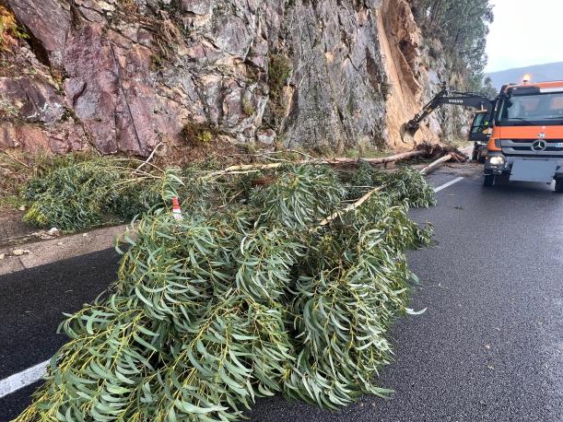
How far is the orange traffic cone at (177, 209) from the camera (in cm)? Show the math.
Endpoints: (174, 196), (178, 220)
Physical size: about 19.4 cm
Size in the image = sqrt((178 - 174)^2 + (220 - 196)^2) = 24 px
Focal length: about 310 px
Depth = focal length * physical size / size in the image = 310 * 19.4 / 24 = 250.6 cm
